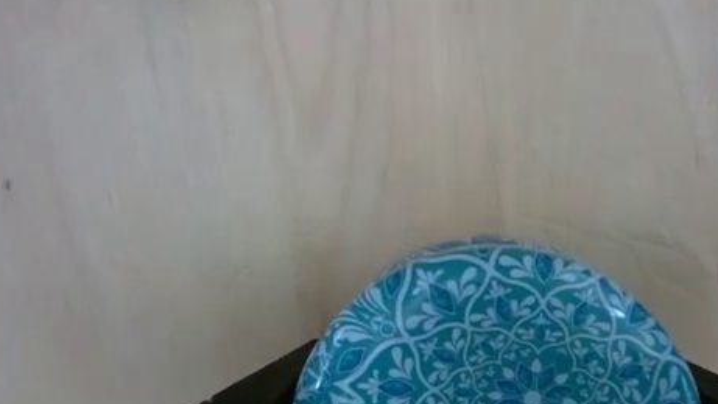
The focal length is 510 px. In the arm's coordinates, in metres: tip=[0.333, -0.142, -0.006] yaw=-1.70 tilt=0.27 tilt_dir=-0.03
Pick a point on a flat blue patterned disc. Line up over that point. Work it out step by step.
Flat blue patterned disc: pixel (497, 396)
Where the gripper would land: (477, 363)
Error right in the picture ≈ 0.001 m
Error up in the picture ≈ 0.005 m (measured parallel to the ground, though from here the point appears below the landing spot)
Picture right, in the arm's axes = (cos(yaw), sin(yaw)) = (cos(-1.70), sin(-1.70)) = (-0.129, -0.992)
Picture up, in the arm's axes = (-sin(yaw), cos(yaw)) = (0.992, -0.129)
Move = error right * picture right + error up * picture up = 0.001 * (-0.129, -0.992) + 0.005 * (0.992, -0.129) = (0.005, -0.002) m
New position = tip + move = (0.333, -0.142) + (0.005, -0.002) = (0.338, -0.144) m
Distance to move = sqrt(0.005^2 + (-0.002)^2) = 0.005 m
Lined up before the move (within 0.02 m)? 0.005 < 0.02, so yes
